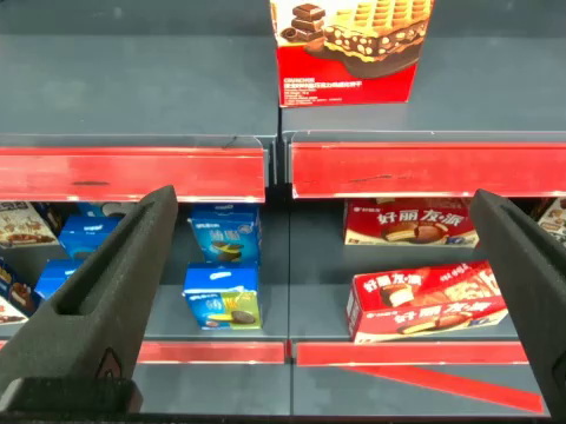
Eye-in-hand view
**Question:** Give me the range from the camera to pixel (228,225). In cm, please.
**Answer:** 57.3 cm

**Question:** which one is more distant pixel (375,352) or pixel (61,110)
**Answer:** pixel (375,352)

**Question:** Depth comparison between pixel (176,267) and pixel (226,148): which is farther?
**Answer:** pixel (176,267)

